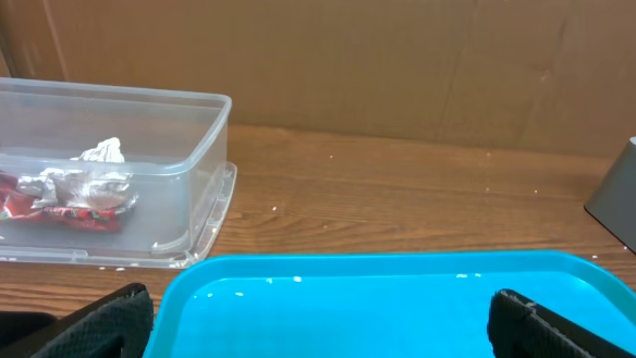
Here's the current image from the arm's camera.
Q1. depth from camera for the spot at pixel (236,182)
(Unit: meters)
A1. about 0.456 m

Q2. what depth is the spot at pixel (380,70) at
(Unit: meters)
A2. about 0.562 m

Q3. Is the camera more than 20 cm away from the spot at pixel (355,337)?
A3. yes

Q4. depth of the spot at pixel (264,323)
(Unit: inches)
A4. about 10.9 in

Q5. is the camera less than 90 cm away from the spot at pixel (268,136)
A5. yes

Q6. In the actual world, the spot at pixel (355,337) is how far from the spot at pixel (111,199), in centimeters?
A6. about 22.3 cm

